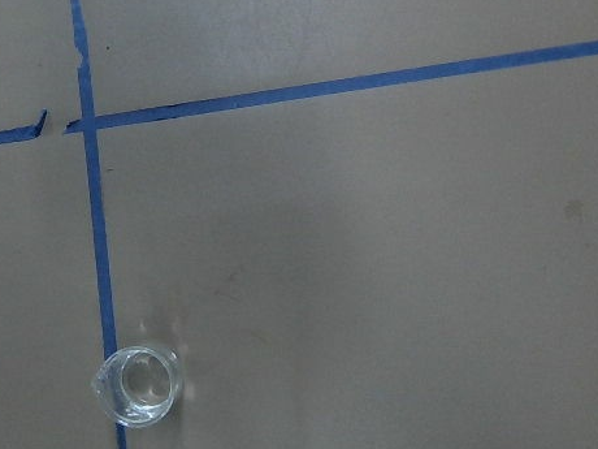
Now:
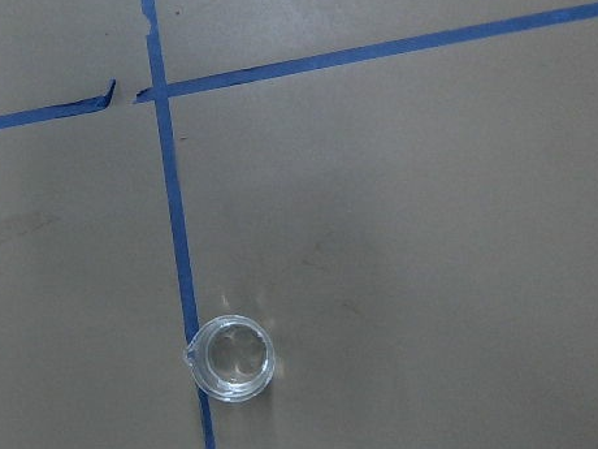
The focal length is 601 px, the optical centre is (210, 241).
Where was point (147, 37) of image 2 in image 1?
[78, 70]
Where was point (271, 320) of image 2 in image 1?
[184, 346]
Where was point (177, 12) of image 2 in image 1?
[108, 46]
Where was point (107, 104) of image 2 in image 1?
[38, 134]
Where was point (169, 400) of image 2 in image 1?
[87, 417]
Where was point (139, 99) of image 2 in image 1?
[69, 130]
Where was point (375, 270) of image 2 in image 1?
[282, 301]
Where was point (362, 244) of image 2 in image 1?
[271, 276]
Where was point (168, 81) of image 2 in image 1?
[97, 113]
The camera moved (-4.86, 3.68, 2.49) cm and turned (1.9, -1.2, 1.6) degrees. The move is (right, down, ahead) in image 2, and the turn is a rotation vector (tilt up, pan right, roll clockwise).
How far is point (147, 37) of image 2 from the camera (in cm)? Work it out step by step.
Same point in image 1: (78, 70)
Lens distortion: small
With the camera's turn undone = (78, 70) rotated by (-1.9, 1.2, -1.6) degrees = (88, 96)
Disparity in x = 88 - 147 = -59 px
Pixels from centre = 88 - 210 = -122 px
Depth = (focal length * move right - pixels from centre * move ahead) / disparity = (601 * (-4.86) - (-122) * 2.49) / (-59) = (-2920.86 - (-303.78)) / (-59) = -2617.08 / (-59) = 44.4 cm
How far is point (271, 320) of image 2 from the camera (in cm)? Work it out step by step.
Same point in image 1: (184, 346)
Lens distortion: small
With the camera's turn undone = (184, 346) rotated by (-1.9, 1.2, -1.6) degrees = (200, 367)
Disparity in x = 200 - 271 = -71 px
Pixels from centre = 200 - 210 = -10 px
Depth = (focal length * move right - pixels from centre * move ahead) / disparity = (601 * (-4.86) - (-10) * 2.49) / (-71) = (-2920.86 - (-24.9)) / (-71) = -2895.96 / (-71) = 40.8 cm
